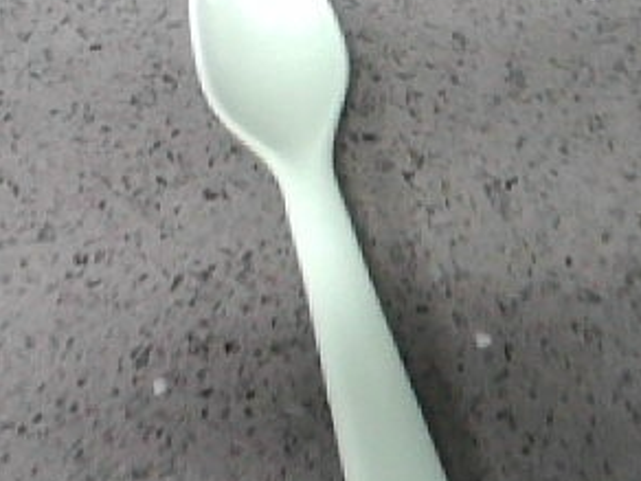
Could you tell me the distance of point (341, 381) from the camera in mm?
228

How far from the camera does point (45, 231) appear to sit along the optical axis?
0.248 metres

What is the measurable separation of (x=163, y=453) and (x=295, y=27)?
0.097 metres

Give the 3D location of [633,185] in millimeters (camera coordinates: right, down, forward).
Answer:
(70, -12, 240)

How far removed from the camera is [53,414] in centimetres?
24.1

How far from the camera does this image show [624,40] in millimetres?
246

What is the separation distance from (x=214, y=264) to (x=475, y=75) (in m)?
0.073

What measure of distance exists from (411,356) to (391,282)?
17mm

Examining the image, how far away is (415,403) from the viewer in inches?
9.00

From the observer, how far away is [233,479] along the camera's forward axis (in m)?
0.235

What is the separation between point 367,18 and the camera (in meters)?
0.251

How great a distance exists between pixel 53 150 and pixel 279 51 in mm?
56

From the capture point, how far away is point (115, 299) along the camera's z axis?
244mm

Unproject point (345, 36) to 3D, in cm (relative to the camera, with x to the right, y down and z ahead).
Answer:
(0.6, -4.6, 25.1)

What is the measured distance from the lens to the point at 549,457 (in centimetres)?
23.2

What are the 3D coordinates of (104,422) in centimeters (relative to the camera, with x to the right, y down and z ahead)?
(-4.7, 4.0, 23.9)

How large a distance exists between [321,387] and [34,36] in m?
0.103

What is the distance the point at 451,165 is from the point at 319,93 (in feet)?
0.110
